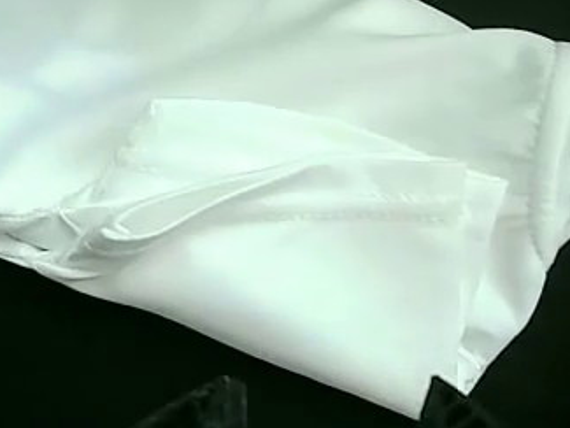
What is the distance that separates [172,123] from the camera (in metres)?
0.230

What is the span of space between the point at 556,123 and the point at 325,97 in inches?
2.80

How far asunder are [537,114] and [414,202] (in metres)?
0.049

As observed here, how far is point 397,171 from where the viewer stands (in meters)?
0.232

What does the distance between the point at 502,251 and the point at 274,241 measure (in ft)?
0.239

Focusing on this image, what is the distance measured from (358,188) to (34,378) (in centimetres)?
12.4

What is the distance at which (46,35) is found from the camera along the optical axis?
25.0 cm

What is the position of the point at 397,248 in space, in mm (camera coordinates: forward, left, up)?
(234, -33, -10)

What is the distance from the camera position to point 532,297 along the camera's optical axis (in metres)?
0.248

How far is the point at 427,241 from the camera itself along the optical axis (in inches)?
9.23

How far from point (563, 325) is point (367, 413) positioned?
74 millimetres

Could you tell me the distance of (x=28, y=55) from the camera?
0.248 metres

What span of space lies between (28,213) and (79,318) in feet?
0.158

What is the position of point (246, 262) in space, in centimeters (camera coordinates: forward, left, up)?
(22.8, 1.1, -1.4)

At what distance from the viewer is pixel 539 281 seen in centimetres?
24.7

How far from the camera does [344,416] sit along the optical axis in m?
0.267

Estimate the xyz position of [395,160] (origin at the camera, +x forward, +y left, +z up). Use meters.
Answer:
(0.233, -0.032, 0.016)

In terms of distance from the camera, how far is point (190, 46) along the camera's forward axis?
252 millimetres
